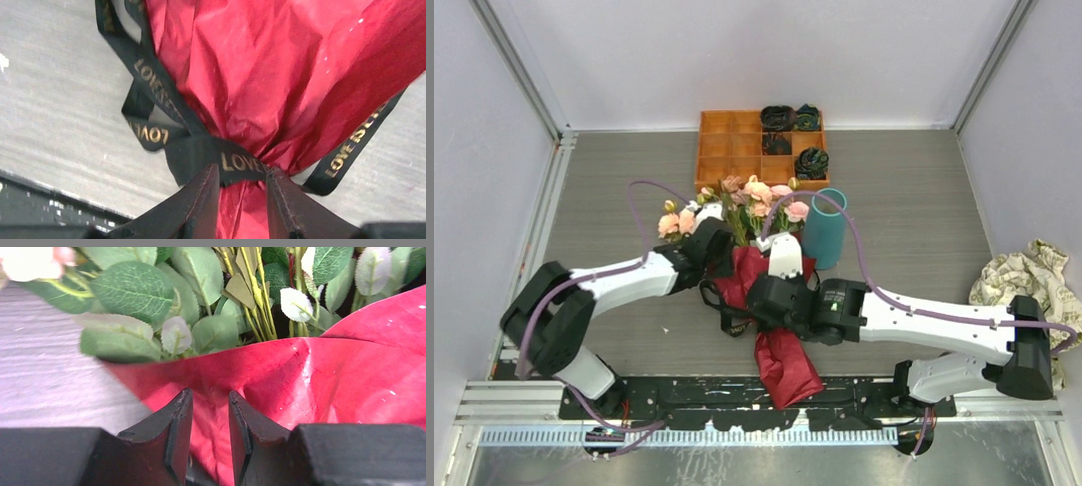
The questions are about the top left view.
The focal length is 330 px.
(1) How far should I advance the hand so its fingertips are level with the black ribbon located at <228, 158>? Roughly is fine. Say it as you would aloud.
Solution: Seven centimetres
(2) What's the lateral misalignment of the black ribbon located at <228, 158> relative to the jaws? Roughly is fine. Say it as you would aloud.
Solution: Left by one centimetre
